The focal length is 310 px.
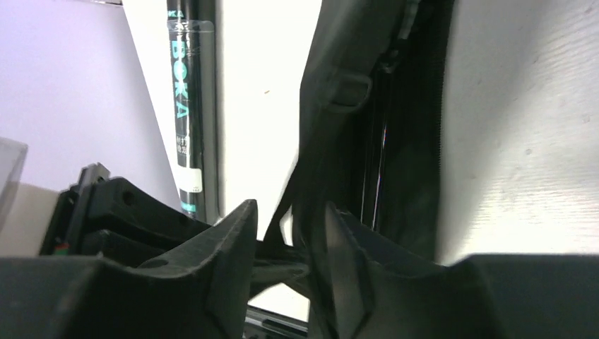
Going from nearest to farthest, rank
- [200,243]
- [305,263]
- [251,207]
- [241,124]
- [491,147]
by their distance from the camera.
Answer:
[200,243] < [251,207] < [305,263] < [491,147] < [241,124]

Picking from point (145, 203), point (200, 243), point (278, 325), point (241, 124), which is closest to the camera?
point (200, 243)

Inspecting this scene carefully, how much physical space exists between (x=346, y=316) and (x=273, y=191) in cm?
36.1

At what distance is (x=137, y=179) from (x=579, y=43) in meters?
0.74

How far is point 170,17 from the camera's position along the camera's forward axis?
1.401 ft

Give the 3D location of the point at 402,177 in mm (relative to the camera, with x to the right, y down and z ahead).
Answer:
(102, 9, 296)

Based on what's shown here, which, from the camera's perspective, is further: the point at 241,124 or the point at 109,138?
the point at 109,138

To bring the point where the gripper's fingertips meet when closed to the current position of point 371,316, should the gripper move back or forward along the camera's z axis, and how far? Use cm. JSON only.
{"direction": "back", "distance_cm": 8.4}

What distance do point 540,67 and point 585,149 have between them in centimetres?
6.3

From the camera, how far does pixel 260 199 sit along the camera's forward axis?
47.5 centimetres

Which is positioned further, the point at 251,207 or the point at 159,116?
the point at 159,116

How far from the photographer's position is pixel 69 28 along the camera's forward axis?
62.2cm

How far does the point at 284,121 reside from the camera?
0.40 m

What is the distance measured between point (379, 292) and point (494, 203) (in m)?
0.24

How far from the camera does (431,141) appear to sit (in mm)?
274

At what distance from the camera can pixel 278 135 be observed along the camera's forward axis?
415mm

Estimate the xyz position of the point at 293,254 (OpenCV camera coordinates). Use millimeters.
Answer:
(-2, 53, 189)

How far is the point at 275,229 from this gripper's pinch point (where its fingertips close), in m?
0.04

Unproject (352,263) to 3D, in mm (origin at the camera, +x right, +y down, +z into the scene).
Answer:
(15, 26, 84)

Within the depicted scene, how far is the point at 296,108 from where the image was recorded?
38.1cm

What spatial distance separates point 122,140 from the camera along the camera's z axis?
67.1cm

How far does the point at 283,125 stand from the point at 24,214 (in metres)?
0.30

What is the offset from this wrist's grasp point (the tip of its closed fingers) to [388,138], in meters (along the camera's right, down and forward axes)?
(0.091, -0.048, 0.145)

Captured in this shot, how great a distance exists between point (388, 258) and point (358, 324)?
18 mm

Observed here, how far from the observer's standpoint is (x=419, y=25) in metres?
0.26

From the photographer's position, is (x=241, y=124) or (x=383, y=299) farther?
(x=241, y=124)

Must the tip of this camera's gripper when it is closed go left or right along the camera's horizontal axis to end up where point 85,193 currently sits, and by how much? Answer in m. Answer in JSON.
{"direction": "left", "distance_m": 0.096}
